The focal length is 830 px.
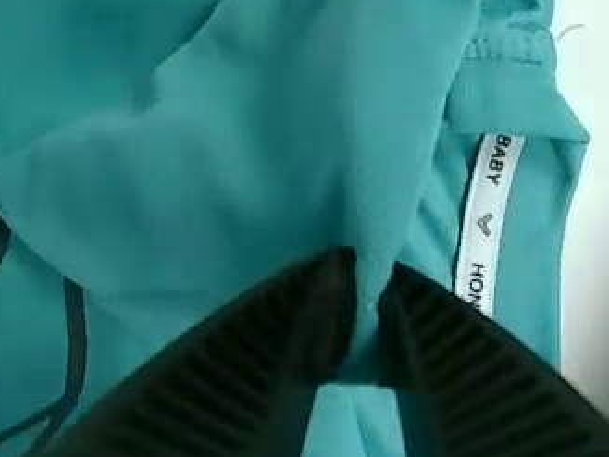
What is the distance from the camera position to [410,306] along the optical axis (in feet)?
0.406

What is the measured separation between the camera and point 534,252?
195 mm

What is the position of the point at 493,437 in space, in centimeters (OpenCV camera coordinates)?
(2.1, 2.3, 9.4)

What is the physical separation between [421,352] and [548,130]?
9.6cm

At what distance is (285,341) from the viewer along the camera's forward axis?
0.376 feet

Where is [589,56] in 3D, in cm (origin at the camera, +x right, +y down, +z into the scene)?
(7.3, -4.4, 20.5)

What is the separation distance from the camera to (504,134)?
0.189 metres

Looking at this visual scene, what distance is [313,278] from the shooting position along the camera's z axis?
0.425 feet

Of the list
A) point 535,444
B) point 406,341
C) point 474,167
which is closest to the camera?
point 535,444

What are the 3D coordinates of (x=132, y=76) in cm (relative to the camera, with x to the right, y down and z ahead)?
(-4.0, -3.6, 19.9)

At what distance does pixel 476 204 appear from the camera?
0.192m

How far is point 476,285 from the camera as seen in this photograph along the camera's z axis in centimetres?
19.3

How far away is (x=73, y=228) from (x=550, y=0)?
0.124 meters

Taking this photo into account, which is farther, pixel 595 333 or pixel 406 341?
pixel 595 333

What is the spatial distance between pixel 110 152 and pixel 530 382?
11.3 centimetres

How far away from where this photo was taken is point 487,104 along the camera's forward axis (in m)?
0.187

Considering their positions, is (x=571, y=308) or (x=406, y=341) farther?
(x=571, y=308)

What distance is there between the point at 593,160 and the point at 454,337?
0.366ft

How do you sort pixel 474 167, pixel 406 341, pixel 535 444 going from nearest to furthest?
1. pixel 535 444
2. pixel 406 341
3. pixel 474 167

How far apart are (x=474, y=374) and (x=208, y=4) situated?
0.121m

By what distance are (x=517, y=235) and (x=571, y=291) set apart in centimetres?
2.6

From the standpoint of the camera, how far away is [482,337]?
112mm
